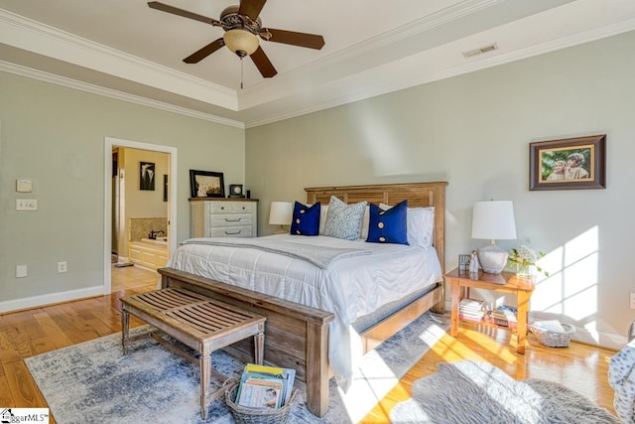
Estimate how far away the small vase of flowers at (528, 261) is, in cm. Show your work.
Endpoints: (508, 255), (545, 255)
Physical span ≈ 31.6 cm
Span in pixels = 545 - 508 = 37 px
Focal length ≈ 320 px
Depth = focal length × physical span / span in pixels = 320 × 31.6 / 37 = 273.3 cm
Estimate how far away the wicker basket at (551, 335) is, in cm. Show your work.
Endpoints: (529, 330), (573, 330)
Physical span ≈ 34.8 cm
Span in pixels = 573 - 529 = 44 px
Depth = focal length × physical span / span in pixels = 320 × 34.8 / 44 = 253.1 cm
